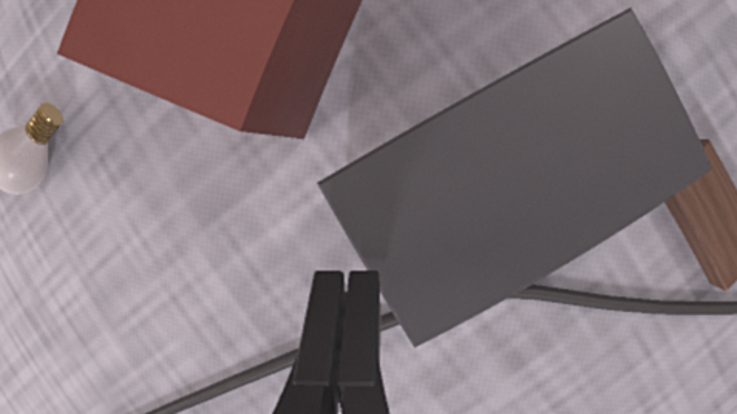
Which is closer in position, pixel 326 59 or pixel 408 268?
pixel 408 268

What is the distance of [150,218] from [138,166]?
0.020 m

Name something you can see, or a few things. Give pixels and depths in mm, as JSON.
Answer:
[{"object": "bulb", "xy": [23, 152], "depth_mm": 156}, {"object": "block", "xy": [518, 178], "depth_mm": 113}]

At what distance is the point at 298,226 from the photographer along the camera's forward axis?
6.60 inches

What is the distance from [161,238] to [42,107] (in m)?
0.069

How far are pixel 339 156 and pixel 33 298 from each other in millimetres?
156

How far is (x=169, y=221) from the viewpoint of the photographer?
0.568 ft

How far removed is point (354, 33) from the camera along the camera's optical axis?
0.159 metres

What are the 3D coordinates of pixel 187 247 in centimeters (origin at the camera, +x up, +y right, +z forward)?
(-1.5, -6.7, 17.3)

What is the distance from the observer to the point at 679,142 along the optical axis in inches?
4.21

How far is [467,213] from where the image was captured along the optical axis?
115mm

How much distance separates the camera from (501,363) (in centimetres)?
16.5

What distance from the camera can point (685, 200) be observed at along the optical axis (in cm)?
13.9

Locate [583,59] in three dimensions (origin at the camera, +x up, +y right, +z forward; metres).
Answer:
(0.036, 0.052, 0.108)

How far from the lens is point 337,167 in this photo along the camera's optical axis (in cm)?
16.4

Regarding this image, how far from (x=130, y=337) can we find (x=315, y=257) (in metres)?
0.088
